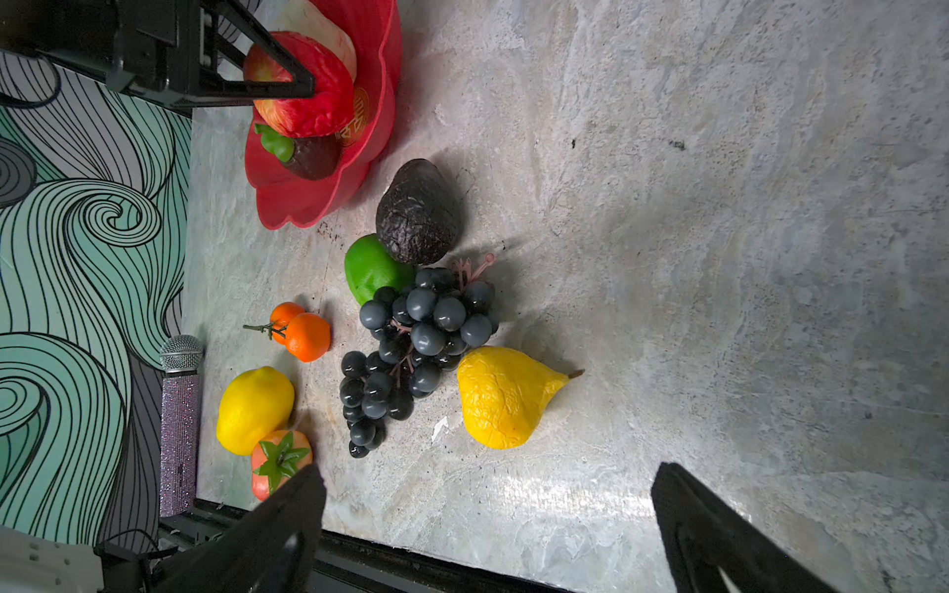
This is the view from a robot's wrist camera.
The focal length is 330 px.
Question: The dark avocado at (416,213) doesn't move. Which way, right or left, does the yellow plastic lemon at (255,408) need to travel in the image to reach it?
Answer: Right.

Question: Based on the image, should the gripper go right or left to steer clear of the red fruit bowl at (294,200)?
Answer: Right.

Question: Would a robot that picked up the red fruit bowl at (294,200) and carried it to the dark avocado need to move it farther from the camera or closer to the camera?
Answer: Closer.

Question: To put the dark avocado at the yellow plastic lemon, which way in the frame must it move? Answer with up or down.
Answer: Down.

Question: To bring the red fruit bowl at (294,200) over to the yellow plastic lemon, does the robot need to move it down or up in the image?
Answer: Down.

